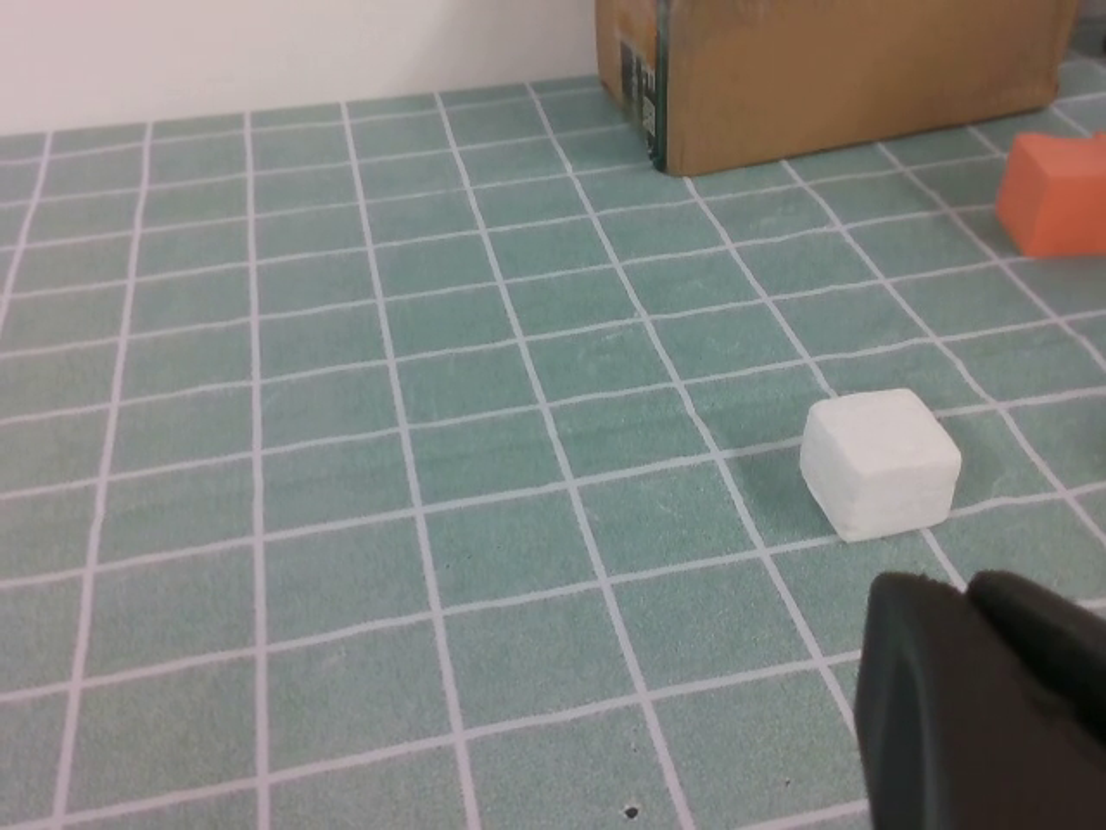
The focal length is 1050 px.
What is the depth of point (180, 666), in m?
0.298
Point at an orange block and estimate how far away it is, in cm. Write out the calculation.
Location: (1055, 196)
Edge pixels: (1050, 137), (1050, 256)
Size in the image = 256 − 137 = 119 px
Actual size ≈ 4.7 cm
Distance = focal length × actual size ÷ size in the image = 1050 × 4.7 ÷ 119 = 41.5 cm
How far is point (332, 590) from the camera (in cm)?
31.6
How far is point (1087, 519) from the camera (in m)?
0.324
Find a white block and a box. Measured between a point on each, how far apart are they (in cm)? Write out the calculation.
White block: pixel (878, 460), depth ≈ 30.5 cm
Box: pixel (828, 68), depth ≈ 46.7 cm
Difference in the image plane ≈ 17.2 cm
Depth difference = 46.7 − 30.5 = 16.2 cm
Straight-line distance = √(difference in the image plane² + depth difference²) = √(17.2² + 16.2²) = 23.6 cm
